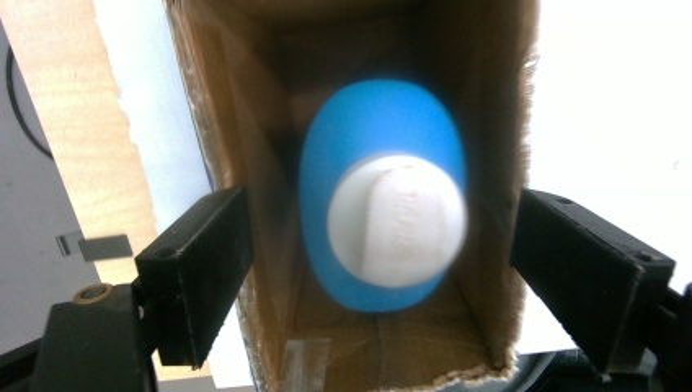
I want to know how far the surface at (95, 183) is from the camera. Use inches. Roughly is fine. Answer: about 12 inches
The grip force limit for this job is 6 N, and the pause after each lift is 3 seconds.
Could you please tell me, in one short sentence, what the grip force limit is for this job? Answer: The grip force limit is 6 N.
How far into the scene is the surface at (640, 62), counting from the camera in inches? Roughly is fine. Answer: about 10 inches
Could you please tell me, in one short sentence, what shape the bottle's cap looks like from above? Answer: The cap looks round.
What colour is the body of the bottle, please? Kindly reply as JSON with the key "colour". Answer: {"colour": "blue"}
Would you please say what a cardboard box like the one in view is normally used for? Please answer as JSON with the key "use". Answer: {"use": "storing or carrying things"}
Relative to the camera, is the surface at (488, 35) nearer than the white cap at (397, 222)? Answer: no
